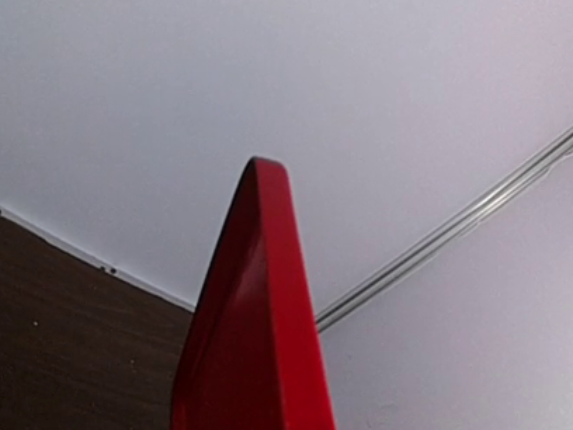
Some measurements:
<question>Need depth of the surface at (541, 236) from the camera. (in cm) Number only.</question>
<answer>87.2</answer>
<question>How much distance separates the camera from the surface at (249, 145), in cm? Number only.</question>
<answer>63.4</answer>
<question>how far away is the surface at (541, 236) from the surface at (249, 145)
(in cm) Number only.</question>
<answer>63.3</answer>
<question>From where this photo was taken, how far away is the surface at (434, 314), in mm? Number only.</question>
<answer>924</answer>
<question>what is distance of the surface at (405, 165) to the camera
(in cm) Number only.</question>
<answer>78.7</answer>
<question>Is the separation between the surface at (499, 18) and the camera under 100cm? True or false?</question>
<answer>true</answer>
